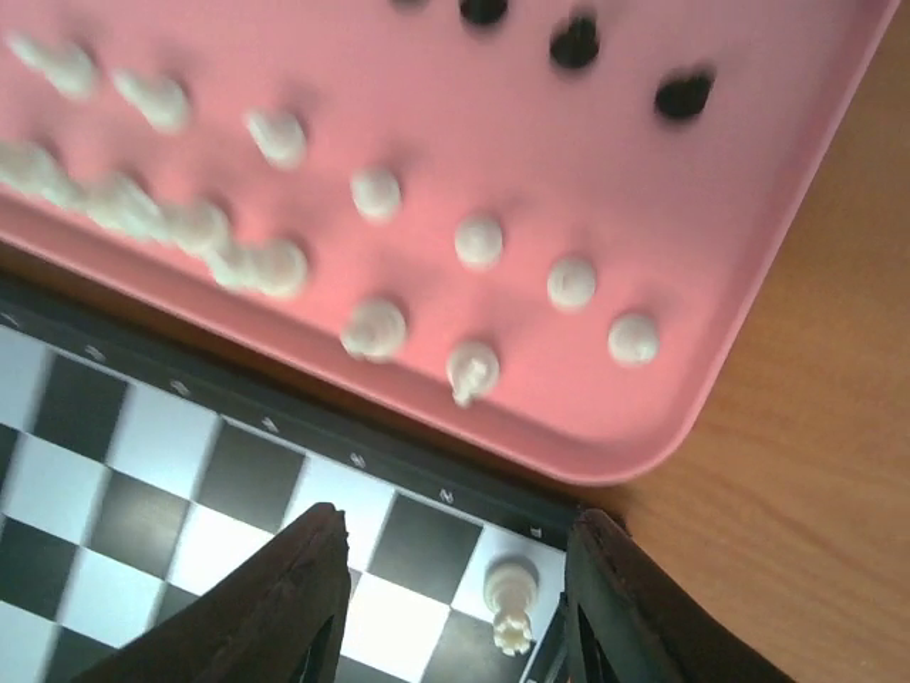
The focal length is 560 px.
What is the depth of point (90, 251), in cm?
19.1
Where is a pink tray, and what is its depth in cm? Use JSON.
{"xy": [680, 209], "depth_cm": 18.2}
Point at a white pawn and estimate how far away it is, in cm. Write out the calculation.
Pixel: (67, 67)
Edge pixels: (42, 75), (68, 43)
Span in the image = sqrt((68 - 42)**2 + (75 - 43)**2) = 41 px
Physical span ~ 1.4 cm
Depth = focal length * physical span / span in the image = 560 * 1.4 / 41 = 19.1 cm
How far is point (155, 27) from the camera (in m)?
0.19
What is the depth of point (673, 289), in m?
0.18
